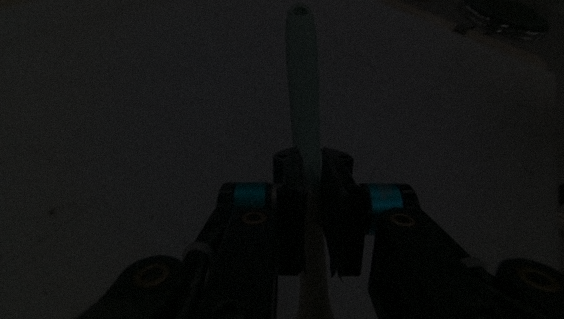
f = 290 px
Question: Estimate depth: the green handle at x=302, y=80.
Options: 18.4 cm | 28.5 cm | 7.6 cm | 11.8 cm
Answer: 11.8 cm

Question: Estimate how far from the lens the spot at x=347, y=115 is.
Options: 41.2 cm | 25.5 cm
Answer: 25.5 cm

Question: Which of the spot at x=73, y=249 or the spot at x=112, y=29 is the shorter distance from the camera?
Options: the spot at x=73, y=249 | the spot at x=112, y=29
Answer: the spot at x=73, y=249

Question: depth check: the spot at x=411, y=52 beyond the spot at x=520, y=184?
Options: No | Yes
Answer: Yes

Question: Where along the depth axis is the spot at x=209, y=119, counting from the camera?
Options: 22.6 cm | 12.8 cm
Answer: 22.6 cm

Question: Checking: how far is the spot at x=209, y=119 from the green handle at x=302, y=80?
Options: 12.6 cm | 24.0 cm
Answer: 12.6 cm

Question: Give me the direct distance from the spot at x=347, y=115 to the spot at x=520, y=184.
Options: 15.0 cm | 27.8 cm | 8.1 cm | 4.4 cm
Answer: 15.0 cm

